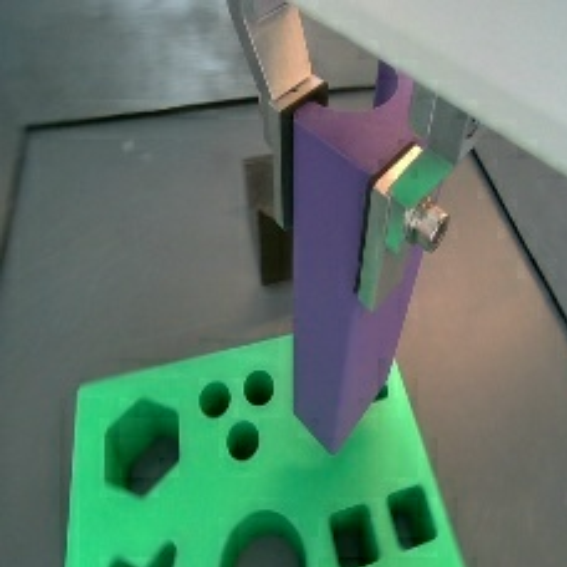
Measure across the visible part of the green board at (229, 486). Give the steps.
Physical size ≈ 23.1 cm
Endpoints: (73, 486), (436, 486)
Apparent size = 436 - 73 = 363 px
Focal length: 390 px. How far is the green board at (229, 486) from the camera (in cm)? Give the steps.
Depth = focal length * physical size / apparent size = 390 * 23.1 / 363 = 24.8 cm
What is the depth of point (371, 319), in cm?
17.1
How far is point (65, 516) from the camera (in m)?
0.280
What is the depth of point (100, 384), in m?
0.272
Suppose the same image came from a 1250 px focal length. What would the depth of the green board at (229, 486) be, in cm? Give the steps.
Depth = focal length * physical size / apparent size = 1250 * 23.1 / 363 = 79.5 cm
